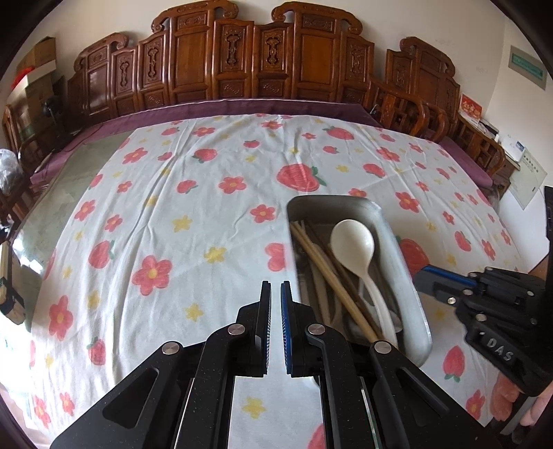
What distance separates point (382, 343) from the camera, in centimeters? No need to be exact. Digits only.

7

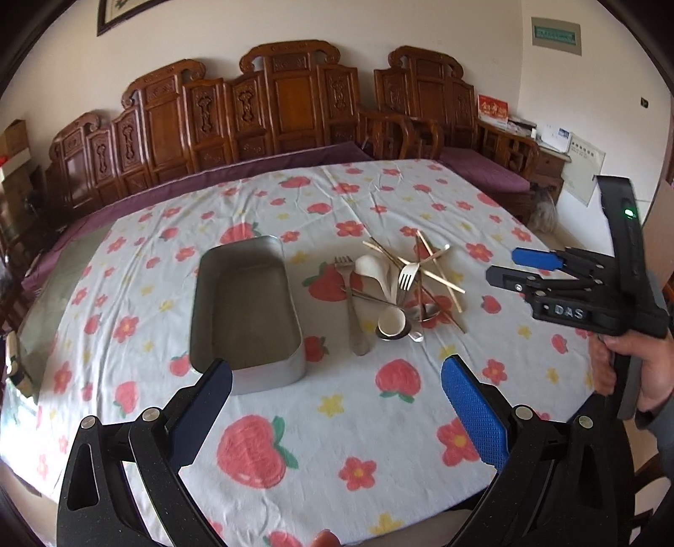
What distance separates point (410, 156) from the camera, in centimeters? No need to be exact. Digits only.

84

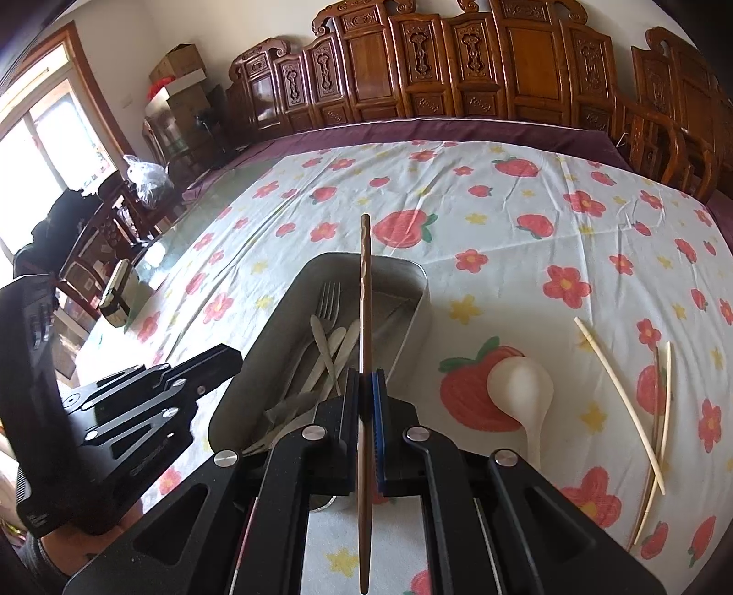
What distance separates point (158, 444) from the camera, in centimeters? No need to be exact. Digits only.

8

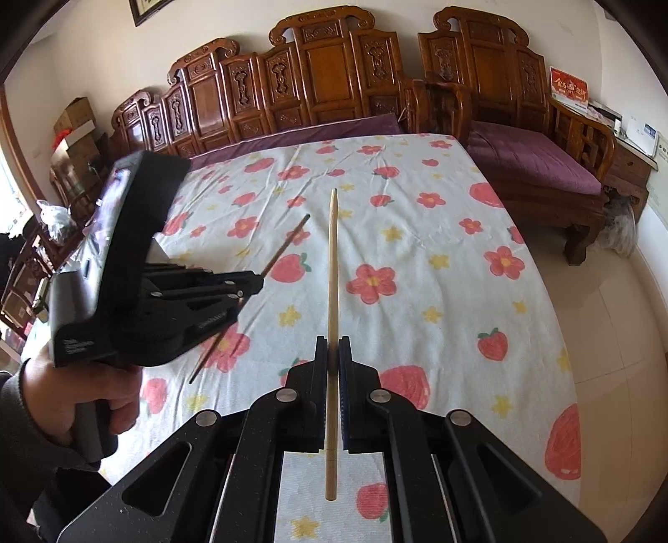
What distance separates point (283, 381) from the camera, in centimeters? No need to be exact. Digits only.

23

